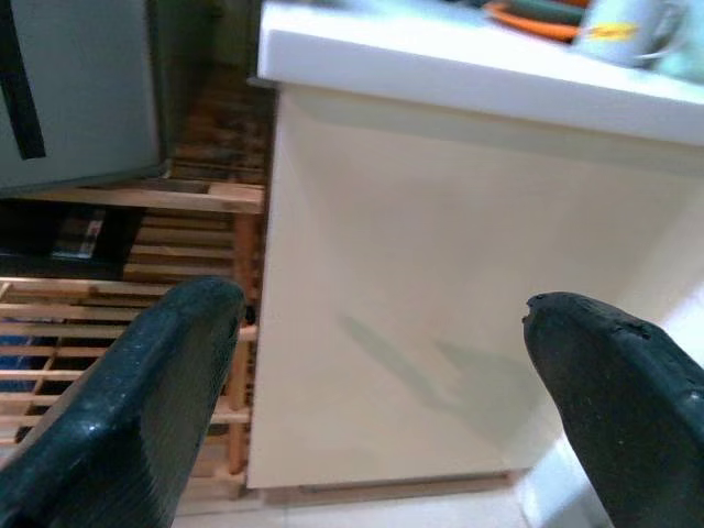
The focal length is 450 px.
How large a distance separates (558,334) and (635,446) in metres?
0.025

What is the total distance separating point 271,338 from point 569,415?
0.427 meters

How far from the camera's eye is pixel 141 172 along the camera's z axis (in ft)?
1.277

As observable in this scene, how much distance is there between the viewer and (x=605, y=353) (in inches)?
2.92

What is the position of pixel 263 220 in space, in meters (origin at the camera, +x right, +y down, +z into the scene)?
(-0.081, -0.035, 0.406)

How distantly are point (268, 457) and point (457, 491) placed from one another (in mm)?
397

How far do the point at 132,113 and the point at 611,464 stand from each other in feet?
1.267

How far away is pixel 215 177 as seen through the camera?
1.400ft

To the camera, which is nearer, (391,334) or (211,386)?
(211,386)

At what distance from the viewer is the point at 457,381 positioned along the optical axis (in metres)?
0.585

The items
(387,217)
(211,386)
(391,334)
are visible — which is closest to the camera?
(211,386)

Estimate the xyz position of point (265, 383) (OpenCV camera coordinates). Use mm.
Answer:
(-107, 153, 548)

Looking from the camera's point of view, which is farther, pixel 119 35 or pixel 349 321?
pixel 349 321

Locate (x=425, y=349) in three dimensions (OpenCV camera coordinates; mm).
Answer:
(86, 107, 530)

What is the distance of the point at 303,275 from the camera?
1.408ft

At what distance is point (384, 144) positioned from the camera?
347 mm

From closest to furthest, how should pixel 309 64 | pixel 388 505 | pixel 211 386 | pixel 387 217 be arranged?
pixel 211 386, pixel 309 64, pixel 387 217, pixel 388 505

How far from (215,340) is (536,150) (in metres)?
0.351

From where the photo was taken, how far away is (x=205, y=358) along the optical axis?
3.16 inches

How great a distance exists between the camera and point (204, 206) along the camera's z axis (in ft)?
1.321

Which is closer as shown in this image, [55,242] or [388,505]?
[55,242]

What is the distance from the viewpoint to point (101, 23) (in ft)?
1.016

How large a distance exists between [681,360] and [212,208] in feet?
1.266
